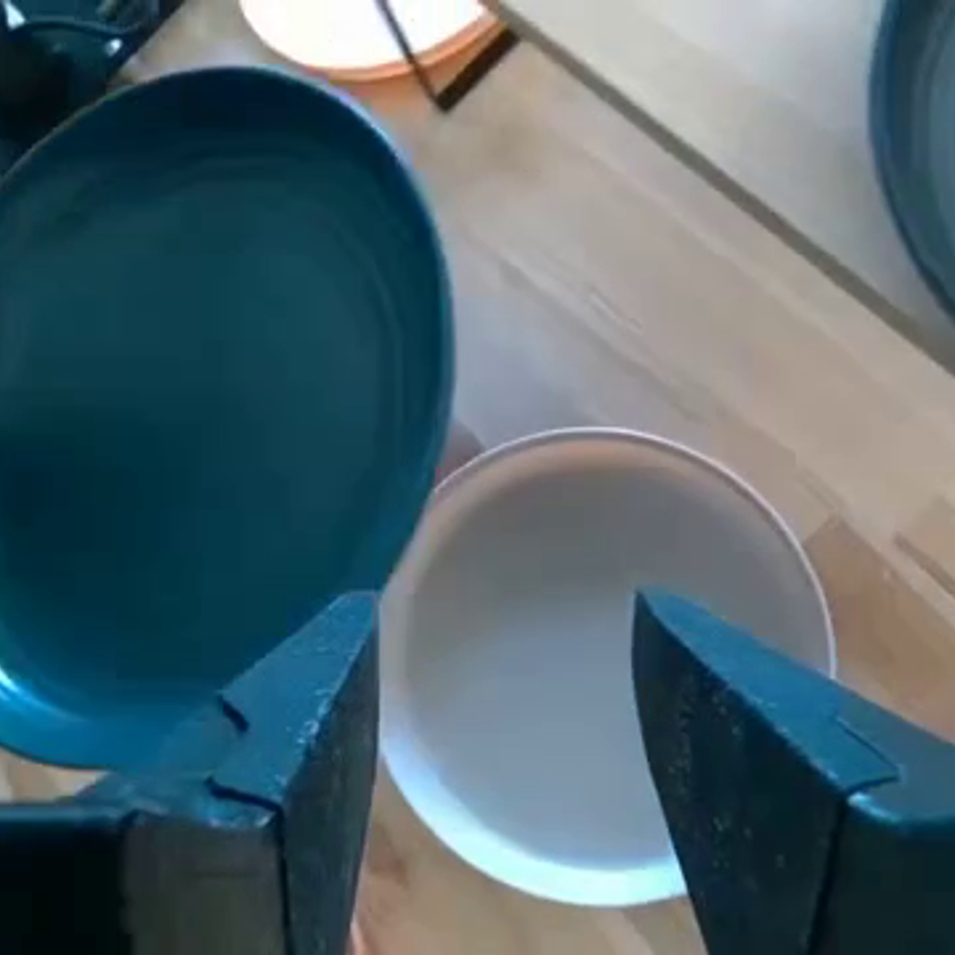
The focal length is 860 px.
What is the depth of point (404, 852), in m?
0.367
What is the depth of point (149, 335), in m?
0.274
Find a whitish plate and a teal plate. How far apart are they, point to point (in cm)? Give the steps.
Whitish plate: at (608, 661), depth ≈ 35.7 cm
Teal plate: at (176, 423), depth ≈ 26.6 cm
Difference across the image ≈ 17.9 cm
Depth difference = 35.7 - 26.6 = 9.1 cm
Straight-line distance = √(difference across the image² + depth difference²) = √(17.9² + 9.1²) = 20.1 cm
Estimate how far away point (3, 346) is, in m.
0.292
